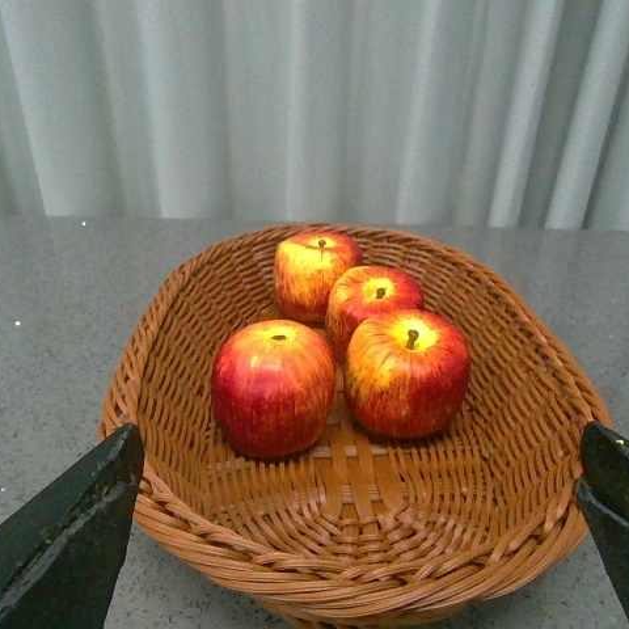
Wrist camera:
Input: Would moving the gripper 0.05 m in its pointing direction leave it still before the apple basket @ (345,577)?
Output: no
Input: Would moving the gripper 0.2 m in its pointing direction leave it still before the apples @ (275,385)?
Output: no
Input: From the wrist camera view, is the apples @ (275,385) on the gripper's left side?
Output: yes
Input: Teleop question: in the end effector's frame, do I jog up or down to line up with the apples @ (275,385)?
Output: down
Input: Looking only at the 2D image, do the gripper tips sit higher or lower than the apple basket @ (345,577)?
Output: higher
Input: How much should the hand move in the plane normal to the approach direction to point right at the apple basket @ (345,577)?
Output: right 0.004 m, down 0.084 m
